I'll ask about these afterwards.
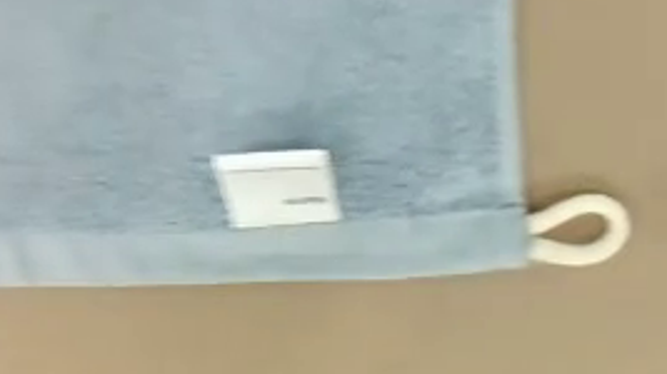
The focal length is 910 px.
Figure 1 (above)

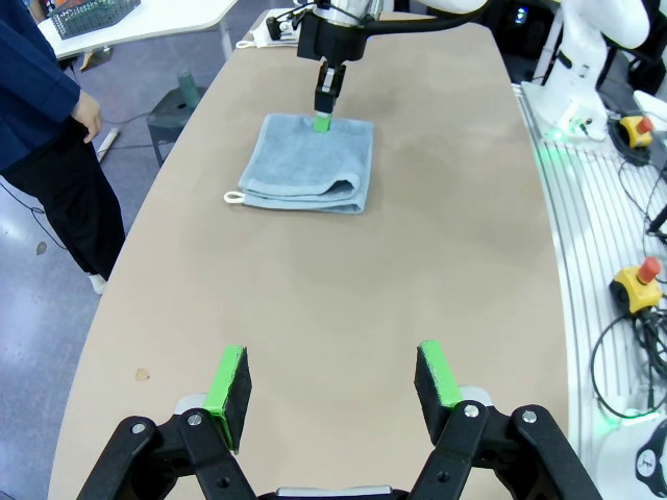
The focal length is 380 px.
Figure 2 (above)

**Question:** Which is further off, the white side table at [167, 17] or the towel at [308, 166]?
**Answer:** white side table

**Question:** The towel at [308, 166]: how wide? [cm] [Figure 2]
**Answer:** 18.1

